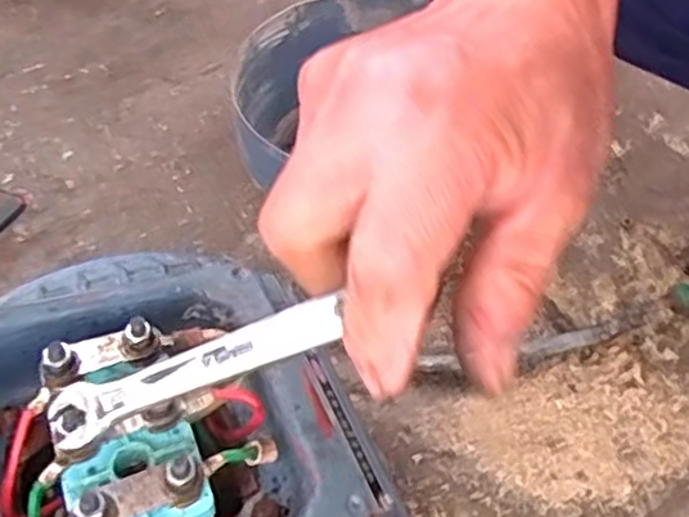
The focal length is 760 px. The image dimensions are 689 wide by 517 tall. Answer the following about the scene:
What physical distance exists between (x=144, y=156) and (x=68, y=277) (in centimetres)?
34.5

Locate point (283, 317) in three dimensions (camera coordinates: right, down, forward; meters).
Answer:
(-0.016, 0.015, 0.216)

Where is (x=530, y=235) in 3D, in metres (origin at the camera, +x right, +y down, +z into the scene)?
(0.049, -0.007, 0.198)

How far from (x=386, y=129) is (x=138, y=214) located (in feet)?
1.524

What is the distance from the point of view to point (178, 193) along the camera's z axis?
632 millimetres

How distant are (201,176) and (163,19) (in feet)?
0.783

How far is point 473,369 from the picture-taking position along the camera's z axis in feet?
0.618

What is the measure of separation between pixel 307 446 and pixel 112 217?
409 millimetres

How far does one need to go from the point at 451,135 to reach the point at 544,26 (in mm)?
55

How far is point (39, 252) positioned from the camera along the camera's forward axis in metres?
0.597

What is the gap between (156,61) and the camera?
0.744 metres

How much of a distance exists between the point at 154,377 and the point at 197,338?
0.157 feet

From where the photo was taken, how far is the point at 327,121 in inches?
7.83

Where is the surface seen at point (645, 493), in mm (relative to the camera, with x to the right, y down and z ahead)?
(186, 141, 478)

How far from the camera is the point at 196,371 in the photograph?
0.733 ft

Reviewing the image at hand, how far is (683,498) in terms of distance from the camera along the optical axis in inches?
18.74

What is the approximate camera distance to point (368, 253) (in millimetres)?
178

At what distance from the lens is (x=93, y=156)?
657 millimetres
